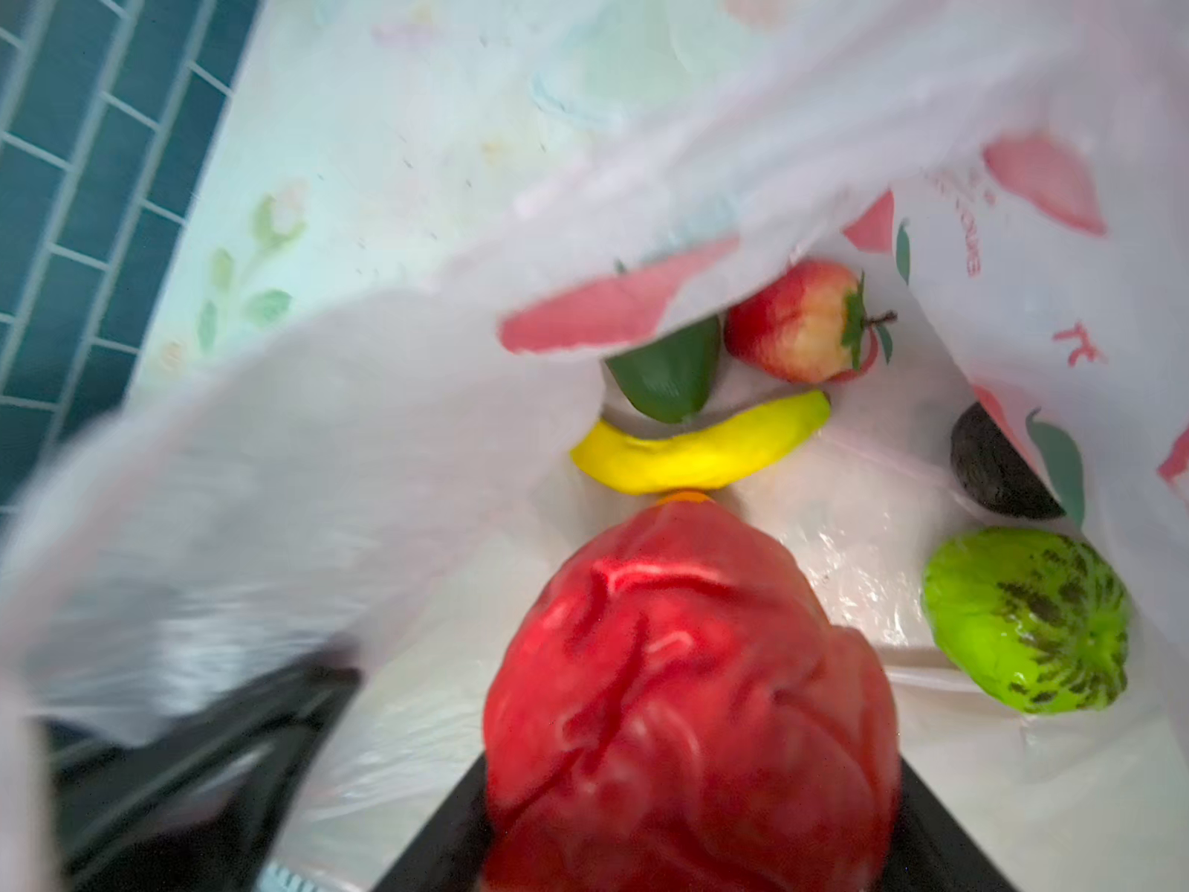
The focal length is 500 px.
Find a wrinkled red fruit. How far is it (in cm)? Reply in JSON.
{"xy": [690, 716], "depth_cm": 6.8}
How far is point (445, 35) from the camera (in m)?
0.385
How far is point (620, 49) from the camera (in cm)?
34.3
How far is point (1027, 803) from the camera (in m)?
0.237
